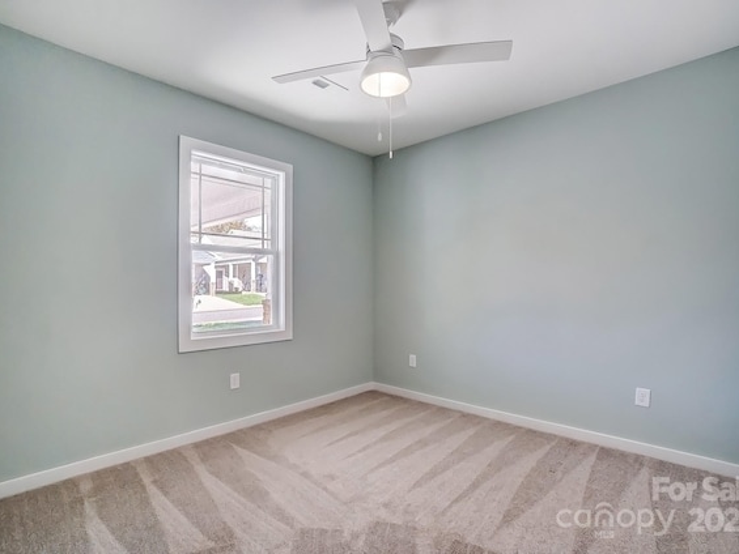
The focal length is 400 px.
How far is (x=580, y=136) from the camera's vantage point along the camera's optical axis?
301 centimetres

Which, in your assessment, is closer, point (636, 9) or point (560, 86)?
point (636, 9)

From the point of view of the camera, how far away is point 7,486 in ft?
7.23

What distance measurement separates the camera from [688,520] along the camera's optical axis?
2.00m

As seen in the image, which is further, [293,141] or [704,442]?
[293,141]

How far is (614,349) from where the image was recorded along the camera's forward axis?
286cm

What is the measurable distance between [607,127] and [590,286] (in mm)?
1152

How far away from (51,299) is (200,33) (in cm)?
177

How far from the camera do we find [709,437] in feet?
8.19

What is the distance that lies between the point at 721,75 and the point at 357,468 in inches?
131

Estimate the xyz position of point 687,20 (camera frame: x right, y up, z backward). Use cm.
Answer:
(171, 138, -216)

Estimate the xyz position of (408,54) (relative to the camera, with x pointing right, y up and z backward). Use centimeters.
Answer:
(19, 107, -193)

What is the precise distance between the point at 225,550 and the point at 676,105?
3610mm

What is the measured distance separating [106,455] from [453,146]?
3604 mm

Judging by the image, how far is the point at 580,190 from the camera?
9.90ft

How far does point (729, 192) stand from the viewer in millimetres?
2429

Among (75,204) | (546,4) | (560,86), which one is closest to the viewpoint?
(546,4)

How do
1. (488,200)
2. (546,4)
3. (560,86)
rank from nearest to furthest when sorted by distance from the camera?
1. (546,4)
2. (560,86)
3. (488,200)

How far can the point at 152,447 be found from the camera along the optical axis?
108 inches

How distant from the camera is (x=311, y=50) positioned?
2.43 meters

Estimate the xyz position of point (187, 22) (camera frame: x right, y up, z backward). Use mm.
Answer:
(-989, 1384, -2182)

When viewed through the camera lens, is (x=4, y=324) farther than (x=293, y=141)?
No

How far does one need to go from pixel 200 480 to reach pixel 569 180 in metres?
3.27
